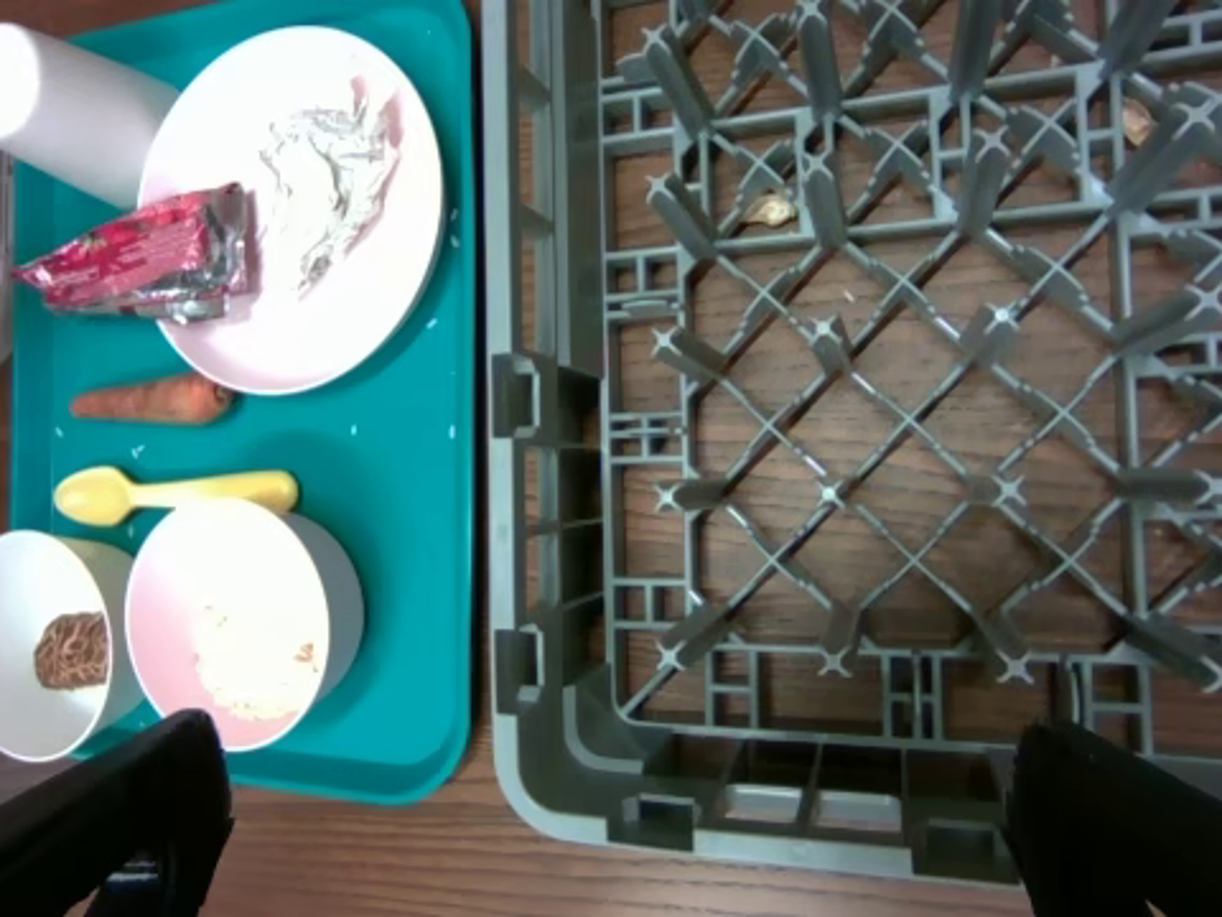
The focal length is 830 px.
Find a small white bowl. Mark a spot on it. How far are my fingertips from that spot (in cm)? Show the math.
Where the fingertips would meet: pixel (614, 758), depth ≈ 9.5 cm
Small white bowl: pixel (39, 576), depth ≈ 45.4 cm
Ahead = object depth − fingertip depth = 45.4 − 9.5 = 35.9 cm
Right of the fingertips ≈ -31.9 cm
Down from the fingertips ≈ 3.3 cm
Distance = √(ahead² + right² + down²) = √(35.9² + (-31.9)² + 3.3²) = 48.1 cm
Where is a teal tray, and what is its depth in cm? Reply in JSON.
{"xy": [372, 436], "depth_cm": 41.6}
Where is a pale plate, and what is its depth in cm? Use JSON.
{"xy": [294, 340], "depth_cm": 41.9}
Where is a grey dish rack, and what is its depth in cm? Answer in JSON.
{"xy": [869, 103], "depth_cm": 33.0}
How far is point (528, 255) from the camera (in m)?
0.334
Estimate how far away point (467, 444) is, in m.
0.395
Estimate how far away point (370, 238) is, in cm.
41.1
